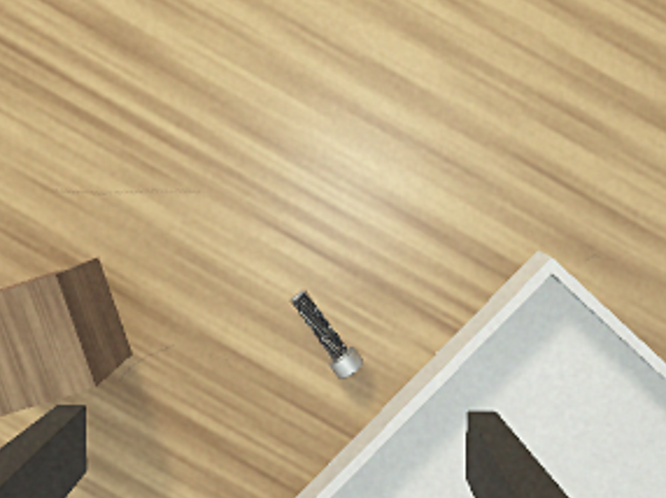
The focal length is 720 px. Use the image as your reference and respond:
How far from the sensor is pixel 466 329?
21.2 cm

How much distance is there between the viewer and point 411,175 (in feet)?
0.693

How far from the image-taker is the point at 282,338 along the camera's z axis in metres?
0.219

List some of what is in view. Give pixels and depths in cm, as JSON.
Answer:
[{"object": "block", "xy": [40, 338], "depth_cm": 18.8}, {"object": "bolt", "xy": [327, 336], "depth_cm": 21.1}]

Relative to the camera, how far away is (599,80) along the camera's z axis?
8.11 inches

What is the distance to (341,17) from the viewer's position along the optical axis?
0.206 m

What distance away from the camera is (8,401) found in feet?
0.626

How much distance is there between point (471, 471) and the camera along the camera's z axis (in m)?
0.140
